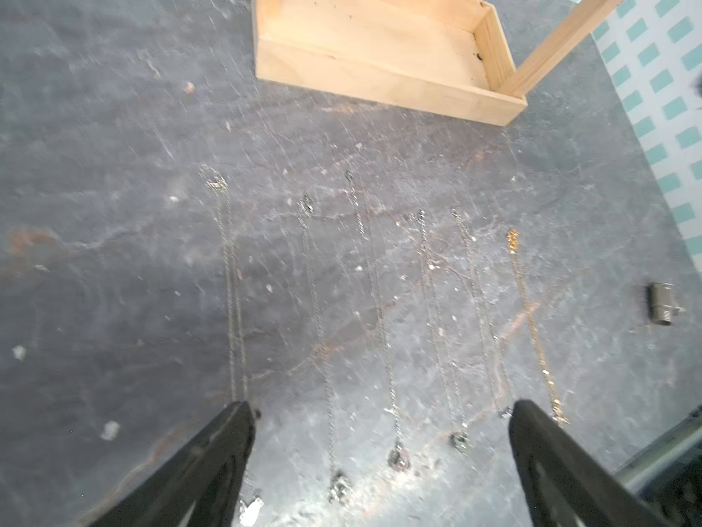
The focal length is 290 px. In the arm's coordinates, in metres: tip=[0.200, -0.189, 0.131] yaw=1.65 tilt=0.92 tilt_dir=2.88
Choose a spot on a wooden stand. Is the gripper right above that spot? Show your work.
Wooden stand: pixel (413, 53)
Spot straight below the gripper: (304, 400)
Error right in the picture ~ 0.095 m
Error up in the picture ~ 0.349 m
Picture right, in the arm's axes = (cos(yaw), sin(yaw)) = (cos(1.65), sin(1.65)) = (-0.079, 0.997)
Picture up, in the arm's axes = (-sin(yaw), cos(yaw)) = (-0.997, -0.079)
Move = error right * picture right + error up * picture up = 0.095 * (-0.079, 0.997) + 0.349 * (-0.997, -0.079) = (-0.355, 0.067) m
New position = tip + move = (0.200, -0.189) + (-0.355, 0.067) = (-0.155, -0.122) m
Distance to move = sqrt((-0.355)**2 + 0.067**2) = 0.361 m
Lined up (within 0.02 m)? 0.361 >= 0.02, so no
